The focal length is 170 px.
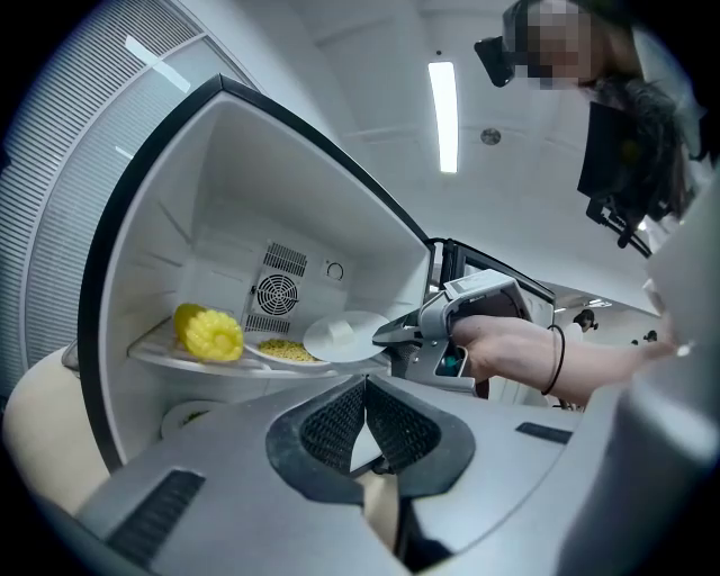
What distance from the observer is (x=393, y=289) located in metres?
0.339

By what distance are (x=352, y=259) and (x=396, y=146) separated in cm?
244.3

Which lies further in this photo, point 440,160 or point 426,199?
point 426,199

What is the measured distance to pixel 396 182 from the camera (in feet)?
8.487

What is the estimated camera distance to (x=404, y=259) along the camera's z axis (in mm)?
335

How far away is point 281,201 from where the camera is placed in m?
0.228

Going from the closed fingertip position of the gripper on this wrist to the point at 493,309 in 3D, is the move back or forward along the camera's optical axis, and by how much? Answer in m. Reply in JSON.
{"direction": "forward", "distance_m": 0.036}

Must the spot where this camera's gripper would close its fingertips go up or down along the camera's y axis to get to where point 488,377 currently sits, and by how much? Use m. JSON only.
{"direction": "down", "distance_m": 0.020}

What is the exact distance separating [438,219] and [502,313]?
114.41 inches

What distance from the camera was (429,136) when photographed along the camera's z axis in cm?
161.8

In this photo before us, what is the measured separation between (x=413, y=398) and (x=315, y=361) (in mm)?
165

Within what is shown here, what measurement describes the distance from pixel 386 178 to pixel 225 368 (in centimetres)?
313.7

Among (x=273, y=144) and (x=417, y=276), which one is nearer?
(x=273, y=144)

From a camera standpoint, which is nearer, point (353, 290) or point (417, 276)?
point (417, 276)

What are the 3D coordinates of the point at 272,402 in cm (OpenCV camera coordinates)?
(-4.3, 5.5, 6.8)

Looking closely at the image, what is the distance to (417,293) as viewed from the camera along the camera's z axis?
0.303 m

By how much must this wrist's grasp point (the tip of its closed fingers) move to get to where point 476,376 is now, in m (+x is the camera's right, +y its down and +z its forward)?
(0.089, 0.020, 0.008)

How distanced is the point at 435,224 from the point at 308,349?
2.900 metres

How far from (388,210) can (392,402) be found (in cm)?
22.2

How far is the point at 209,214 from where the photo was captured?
210 millimetres

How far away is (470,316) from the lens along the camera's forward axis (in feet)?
0.485

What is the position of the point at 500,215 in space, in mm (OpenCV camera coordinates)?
(2074, -1106, 2012)

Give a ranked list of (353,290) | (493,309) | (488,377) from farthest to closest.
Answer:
(353,290) → (493,309) → (488,377)

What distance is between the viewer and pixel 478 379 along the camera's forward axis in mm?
118

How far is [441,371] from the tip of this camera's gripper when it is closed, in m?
0.058

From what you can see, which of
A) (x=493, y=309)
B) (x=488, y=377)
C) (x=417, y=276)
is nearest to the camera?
(x=488, y=377)

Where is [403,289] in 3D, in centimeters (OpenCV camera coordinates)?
(8.1, 0.1, 32.4)
